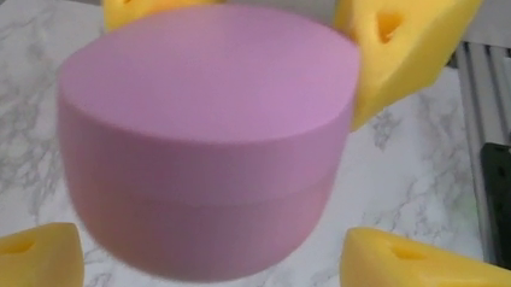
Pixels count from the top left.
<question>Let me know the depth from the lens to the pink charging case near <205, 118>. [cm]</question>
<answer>Approximately 5.1 cm</answer>
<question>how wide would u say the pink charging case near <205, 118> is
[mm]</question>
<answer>Approximately 36 mm</answer>
